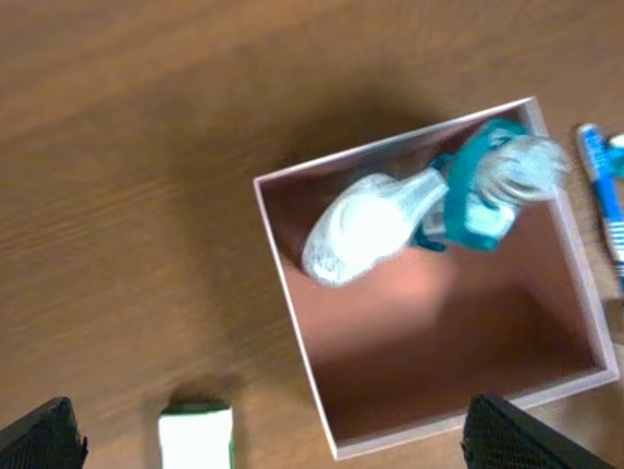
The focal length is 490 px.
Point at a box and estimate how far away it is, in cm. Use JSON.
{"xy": [461, 322], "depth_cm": 40.7}
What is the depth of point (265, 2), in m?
0.419
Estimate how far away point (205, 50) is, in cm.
42.0
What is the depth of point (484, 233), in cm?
27.7
